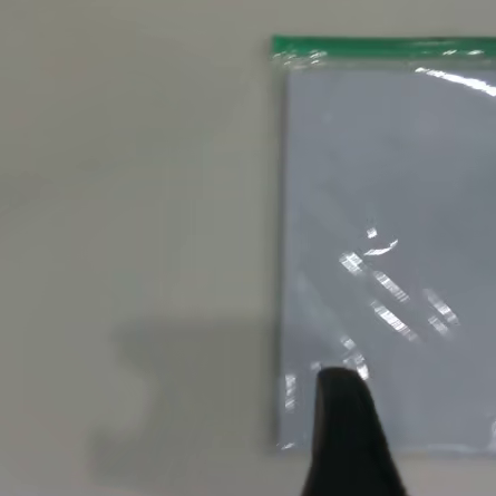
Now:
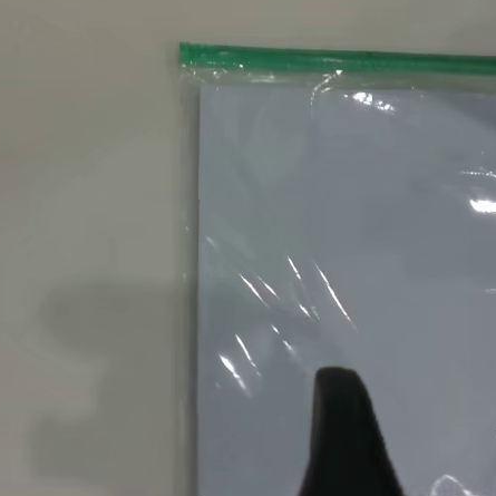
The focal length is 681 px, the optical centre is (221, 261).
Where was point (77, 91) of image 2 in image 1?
[183, 85]
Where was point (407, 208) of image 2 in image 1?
[479, 180]
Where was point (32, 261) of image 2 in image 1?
[146, 229]
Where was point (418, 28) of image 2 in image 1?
[487, 19]
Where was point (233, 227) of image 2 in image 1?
[319, 199]
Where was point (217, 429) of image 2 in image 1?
[307, 375]
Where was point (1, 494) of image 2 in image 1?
[122, 425]
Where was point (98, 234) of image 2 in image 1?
[201, 206]
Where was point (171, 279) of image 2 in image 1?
[264, 244]
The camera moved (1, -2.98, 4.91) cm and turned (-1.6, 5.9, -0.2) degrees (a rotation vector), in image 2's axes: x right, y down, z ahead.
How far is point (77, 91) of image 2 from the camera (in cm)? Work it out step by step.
Same point in image 1: (183, 85)
Lens distortion: small
Corrected for the turn = (183, 85) rotated by (1.6, -5.9, 0.2) degrees = (112, 62)
Shift in x = 112 - 77 = 35 px
Pixels from centre = 112 - 221 = -109 px
Depth = (focal length × move right - pixels from centre × move ahead) / shift = (681 × 1 - (-109) × 4.91) / 35 = (681 - (-535.19)) / 35 = 1216.19 / 35 = 34.7 cm
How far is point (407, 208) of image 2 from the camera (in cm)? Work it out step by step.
Same point in image 1: (479, 180)
Lens distortion: small
Corrected for the turn = (479, 180) rotated by (1.6, -5.9, 0.2) degrees = (403, 164)
Shift in y = 164 - 208 = -44 px
Pixels from centre = 164 - 261 = -97 px
Depth = (focal length × move down - pixels from centre × move ahead) / shift = (681 × (-2.98) - (-97) × 4.91) / (-44) = (-2029.38 - (-476.27)) / (-44) = -1553.11 / (-44) = 35.3 cm
